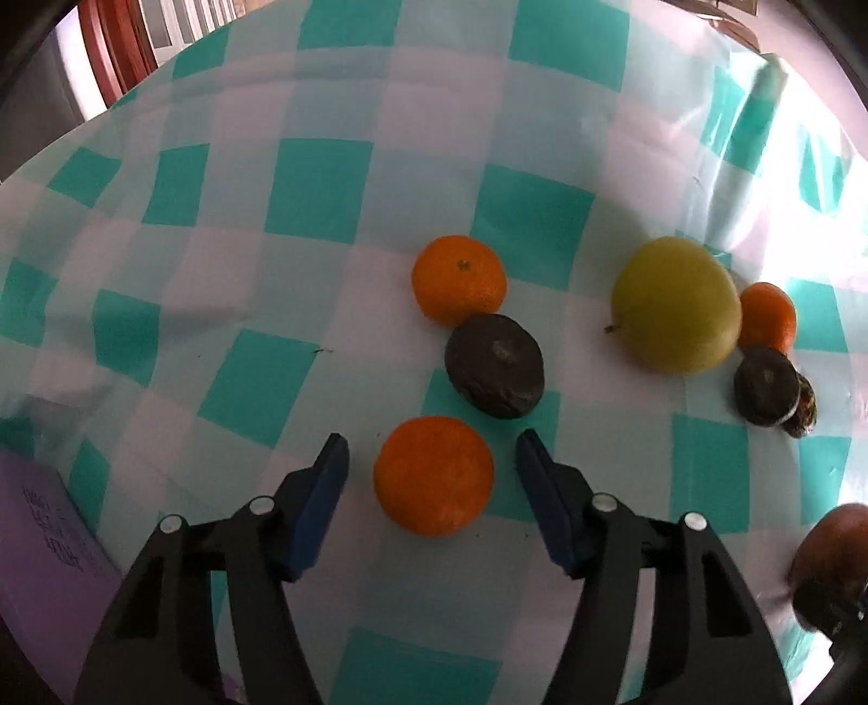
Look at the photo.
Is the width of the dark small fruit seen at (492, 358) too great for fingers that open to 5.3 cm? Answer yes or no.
No.

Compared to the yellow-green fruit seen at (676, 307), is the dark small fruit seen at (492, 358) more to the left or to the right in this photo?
Left.

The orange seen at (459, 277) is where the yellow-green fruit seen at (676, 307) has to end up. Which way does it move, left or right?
Left.

